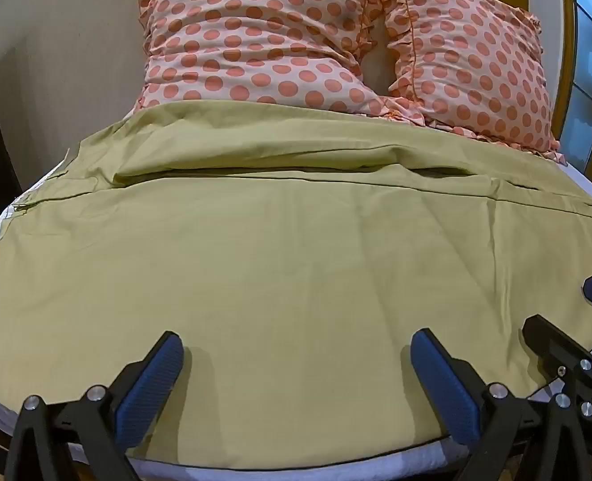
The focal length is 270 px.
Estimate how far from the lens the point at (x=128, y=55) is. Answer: 43.3 centimetres
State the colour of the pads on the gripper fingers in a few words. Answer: dark blue
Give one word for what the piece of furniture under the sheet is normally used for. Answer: sleeping
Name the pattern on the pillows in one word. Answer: dots
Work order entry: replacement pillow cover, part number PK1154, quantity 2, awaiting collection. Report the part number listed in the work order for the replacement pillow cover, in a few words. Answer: PK1154
